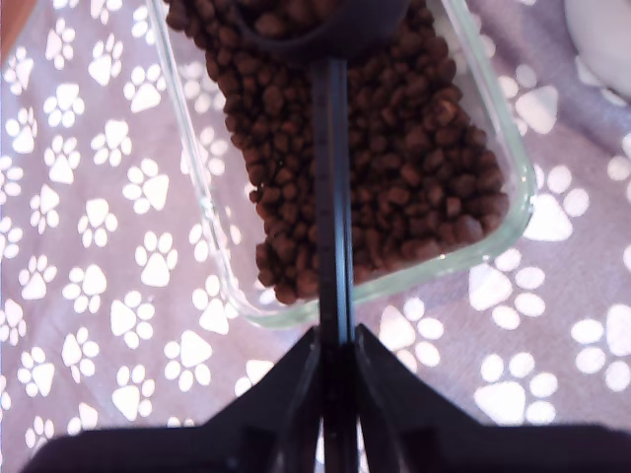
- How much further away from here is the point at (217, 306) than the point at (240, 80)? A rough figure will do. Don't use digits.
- Four centimetres
